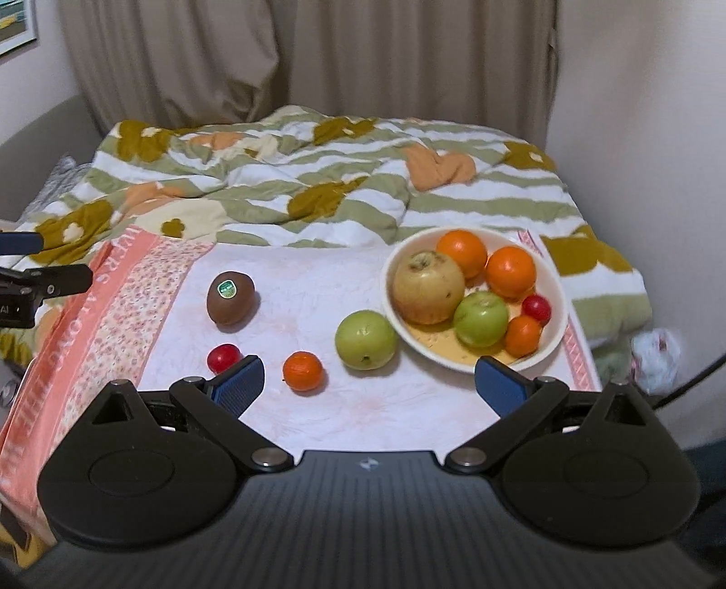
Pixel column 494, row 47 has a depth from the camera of 107 centimetres.
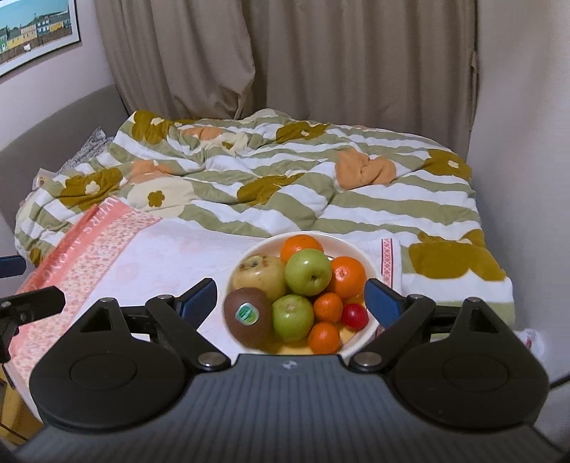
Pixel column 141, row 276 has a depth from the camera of 38 centimetres.
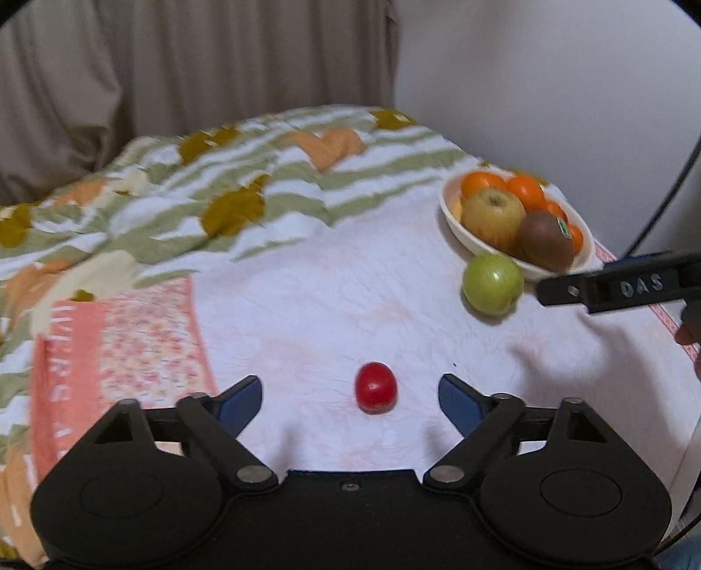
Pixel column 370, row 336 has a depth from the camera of 26 centimetres.
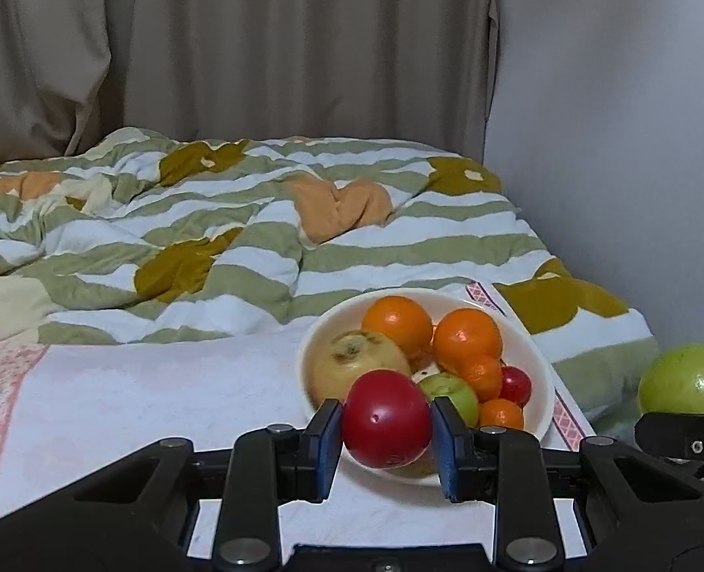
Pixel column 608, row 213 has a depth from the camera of 93 centimetres.
